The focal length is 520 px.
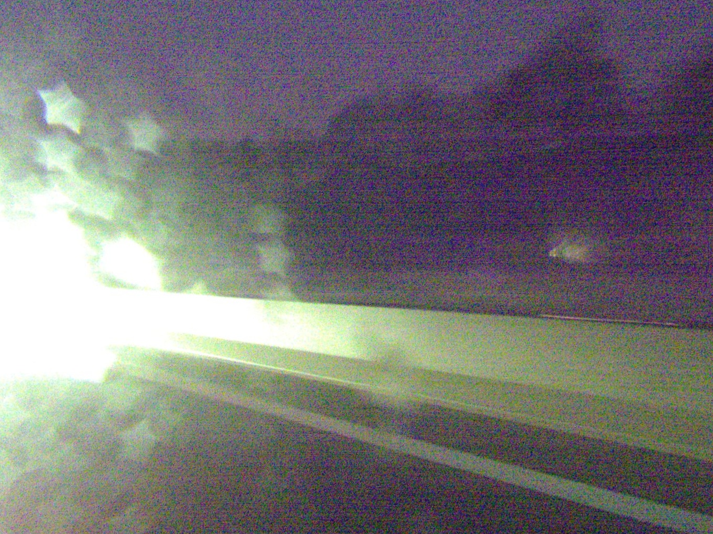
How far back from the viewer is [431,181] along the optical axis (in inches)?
1716

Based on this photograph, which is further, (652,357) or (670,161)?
(670,161)

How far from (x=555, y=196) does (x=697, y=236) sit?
467 inches

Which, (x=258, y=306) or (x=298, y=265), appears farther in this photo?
(x=298, y=265)

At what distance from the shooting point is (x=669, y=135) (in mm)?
36817

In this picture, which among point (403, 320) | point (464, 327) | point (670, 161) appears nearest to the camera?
point (464, 327)

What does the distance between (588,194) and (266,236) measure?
2675 cm

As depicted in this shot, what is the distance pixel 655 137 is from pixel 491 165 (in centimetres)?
1120

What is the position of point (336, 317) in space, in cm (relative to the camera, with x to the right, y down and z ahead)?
(-25, 59, 639)

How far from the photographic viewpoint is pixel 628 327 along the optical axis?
453 cm

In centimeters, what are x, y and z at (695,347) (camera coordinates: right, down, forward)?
(256, 59, 429)

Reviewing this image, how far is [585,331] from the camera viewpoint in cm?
472

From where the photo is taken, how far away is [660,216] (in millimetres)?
29255

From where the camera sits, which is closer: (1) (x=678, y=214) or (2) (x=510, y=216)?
(1) (x=678, y=214)

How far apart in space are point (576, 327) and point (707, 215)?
87.8 feet

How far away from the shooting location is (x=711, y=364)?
418 centimetres

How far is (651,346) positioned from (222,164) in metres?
55.2

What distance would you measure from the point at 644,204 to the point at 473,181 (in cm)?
1596

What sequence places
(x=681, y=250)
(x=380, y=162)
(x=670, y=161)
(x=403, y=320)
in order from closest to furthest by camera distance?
(x=403, y=320) → (x=681, y=250) → (x=670, y=161) → (x=380, y=162)

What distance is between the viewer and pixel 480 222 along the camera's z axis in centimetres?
3446

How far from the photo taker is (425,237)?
124 ft

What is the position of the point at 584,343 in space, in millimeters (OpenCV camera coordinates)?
(1925, 633, 4712)

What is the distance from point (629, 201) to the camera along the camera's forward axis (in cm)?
3065
